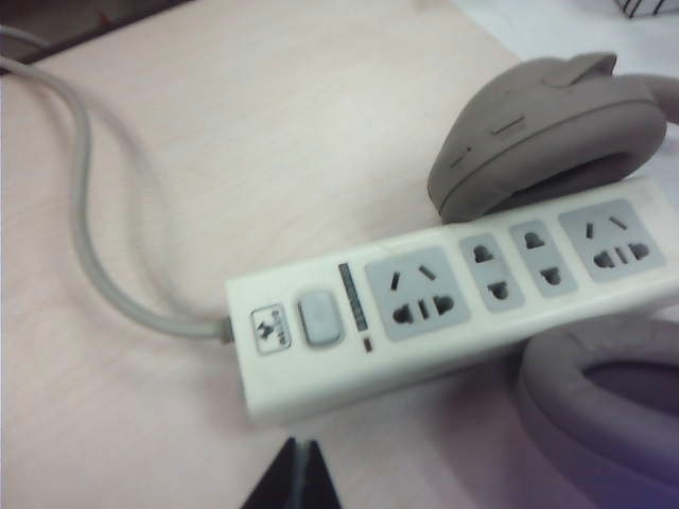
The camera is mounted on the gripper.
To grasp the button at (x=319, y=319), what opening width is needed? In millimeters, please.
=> Something like 15 mm.
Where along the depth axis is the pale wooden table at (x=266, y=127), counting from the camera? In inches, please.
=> About 11 in.
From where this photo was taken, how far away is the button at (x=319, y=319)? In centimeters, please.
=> That's 18 cm.
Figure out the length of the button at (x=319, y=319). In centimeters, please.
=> around 2 cm
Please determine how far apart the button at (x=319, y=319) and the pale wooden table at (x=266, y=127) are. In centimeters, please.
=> ~13 cm
